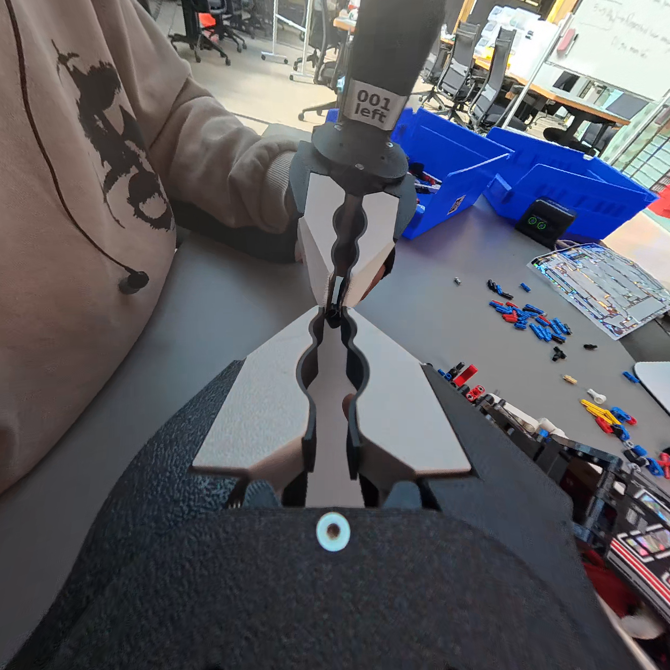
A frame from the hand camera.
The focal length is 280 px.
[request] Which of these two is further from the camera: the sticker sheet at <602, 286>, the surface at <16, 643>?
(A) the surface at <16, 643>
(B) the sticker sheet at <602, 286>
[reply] B
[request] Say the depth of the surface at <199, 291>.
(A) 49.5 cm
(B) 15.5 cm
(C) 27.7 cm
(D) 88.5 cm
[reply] C
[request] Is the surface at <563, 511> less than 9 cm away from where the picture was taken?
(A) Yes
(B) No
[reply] B
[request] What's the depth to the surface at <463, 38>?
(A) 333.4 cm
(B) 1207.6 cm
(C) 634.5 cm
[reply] A
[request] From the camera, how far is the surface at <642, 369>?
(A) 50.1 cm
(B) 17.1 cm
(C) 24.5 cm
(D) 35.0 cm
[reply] D
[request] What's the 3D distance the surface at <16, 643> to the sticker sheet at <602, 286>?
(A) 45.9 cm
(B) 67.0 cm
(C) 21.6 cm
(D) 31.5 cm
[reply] B
